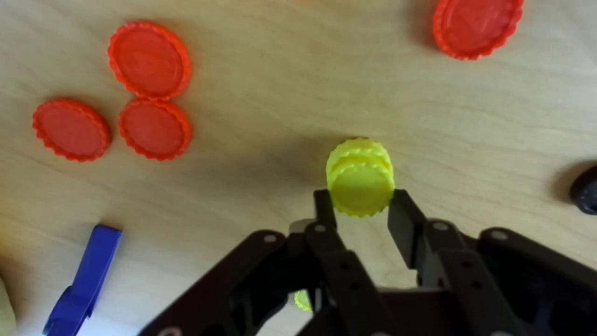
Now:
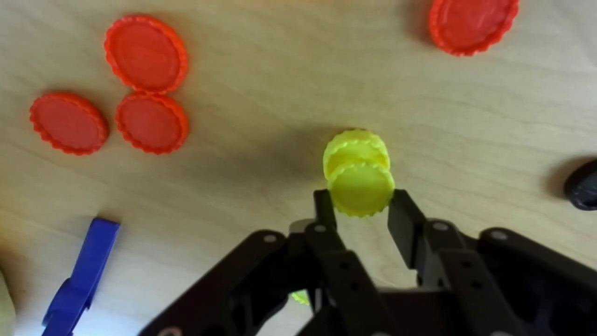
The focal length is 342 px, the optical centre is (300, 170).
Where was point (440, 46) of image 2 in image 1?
[444, 51]
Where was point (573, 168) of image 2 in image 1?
[579, 172]
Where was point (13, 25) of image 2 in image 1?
[17, 32]
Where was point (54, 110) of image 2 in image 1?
[57, 116]
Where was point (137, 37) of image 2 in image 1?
[141, 43]
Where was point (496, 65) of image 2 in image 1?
[500, 69]
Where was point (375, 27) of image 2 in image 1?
[378, 32]
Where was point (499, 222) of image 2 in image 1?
[502, 225]
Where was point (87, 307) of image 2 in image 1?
[89, 315]
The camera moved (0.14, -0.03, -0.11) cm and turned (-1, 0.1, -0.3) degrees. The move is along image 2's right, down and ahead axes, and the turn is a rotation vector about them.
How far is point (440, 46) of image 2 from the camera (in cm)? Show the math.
In image 1: (444, 51)
Lens distortion: small
Without the rotation = (444, 51) rotated by (1, -0.1, 0.3) degrees = (445, 45)
Shift in x = 445 - 440 = 5 px, too small to triangulate
Depth by eye ≈ 13.6 cm
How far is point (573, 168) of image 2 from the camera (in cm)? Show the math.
In image 1: (579, 172)
Lens distortion: small
Without the rotation = (579, 172) rotated by (1, -0.1, 0.3) degrees = (578, 167)
Shift in x = 578 - 573 = 5 px, too small to triangulate
Depth by eye ≈ 18.0 cm
